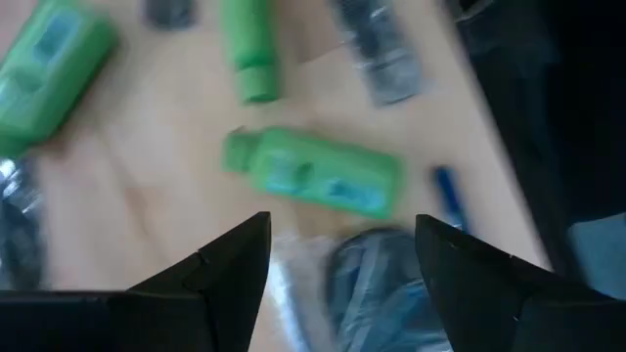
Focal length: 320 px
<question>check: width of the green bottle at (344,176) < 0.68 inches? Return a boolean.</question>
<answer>false</answer>
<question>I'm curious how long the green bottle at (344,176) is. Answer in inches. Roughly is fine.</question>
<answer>about 4 inches</answer>
